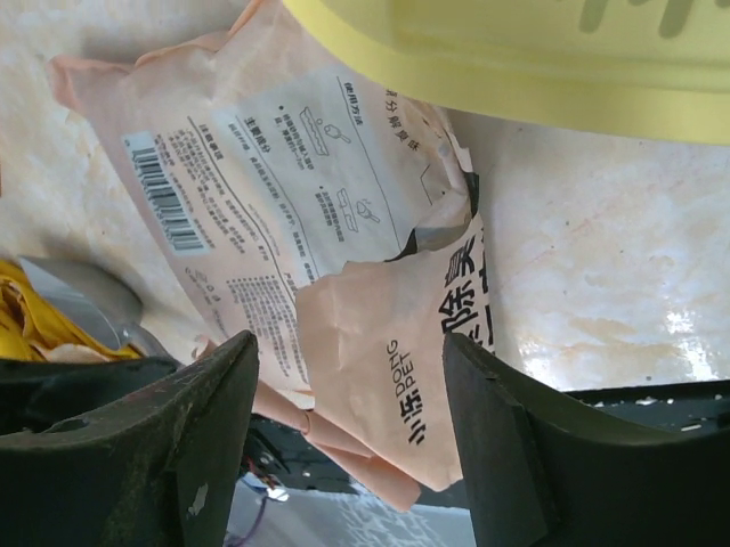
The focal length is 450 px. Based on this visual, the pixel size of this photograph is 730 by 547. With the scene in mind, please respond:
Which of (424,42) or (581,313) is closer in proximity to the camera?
(424,42)

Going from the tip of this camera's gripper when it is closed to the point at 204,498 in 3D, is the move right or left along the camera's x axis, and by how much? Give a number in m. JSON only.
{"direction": "left", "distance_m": 0.030}

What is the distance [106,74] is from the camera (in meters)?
0.219

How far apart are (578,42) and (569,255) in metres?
0.143

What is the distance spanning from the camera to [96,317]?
16.74 inches

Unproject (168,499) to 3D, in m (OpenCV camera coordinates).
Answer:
(-0.034, 0.038, 0.076)

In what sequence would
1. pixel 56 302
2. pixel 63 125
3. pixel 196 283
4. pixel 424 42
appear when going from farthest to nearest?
pixel 56 302, pixel 63 125, pixel 196 283, pixel 424 42

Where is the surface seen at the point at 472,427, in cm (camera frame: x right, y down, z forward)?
(2.7, 3.8, 11.2)

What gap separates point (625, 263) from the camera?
20.0cm

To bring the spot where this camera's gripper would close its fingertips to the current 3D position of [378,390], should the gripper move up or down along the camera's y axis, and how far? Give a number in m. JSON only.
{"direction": "down", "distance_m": 0.026}

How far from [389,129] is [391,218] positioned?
48 mm

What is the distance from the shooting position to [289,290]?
26.9 centimetres

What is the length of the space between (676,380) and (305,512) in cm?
49.1

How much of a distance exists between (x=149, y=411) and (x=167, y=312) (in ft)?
1.246

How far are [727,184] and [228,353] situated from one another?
186 mm

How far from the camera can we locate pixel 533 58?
0.297 ft

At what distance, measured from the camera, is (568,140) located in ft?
0.593

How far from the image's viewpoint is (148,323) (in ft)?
1.500

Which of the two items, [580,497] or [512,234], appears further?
[512,234]

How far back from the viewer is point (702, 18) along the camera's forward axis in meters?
0.075

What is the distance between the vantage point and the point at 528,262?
0.222m

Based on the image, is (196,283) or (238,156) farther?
(196,283)

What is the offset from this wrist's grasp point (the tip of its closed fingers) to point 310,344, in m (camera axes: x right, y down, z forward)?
(-0.015, 0.003, 0.007)

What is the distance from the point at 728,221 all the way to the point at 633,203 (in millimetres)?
34

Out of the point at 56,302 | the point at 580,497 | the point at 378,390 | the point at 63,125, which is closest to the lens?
the point at 580,497

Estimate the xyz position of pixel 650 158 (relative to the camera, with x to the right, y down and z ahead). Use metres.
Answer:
(0.111, -0.046, 0.171)

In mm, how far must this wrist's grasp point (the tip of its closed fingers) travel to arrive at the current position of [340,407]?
38
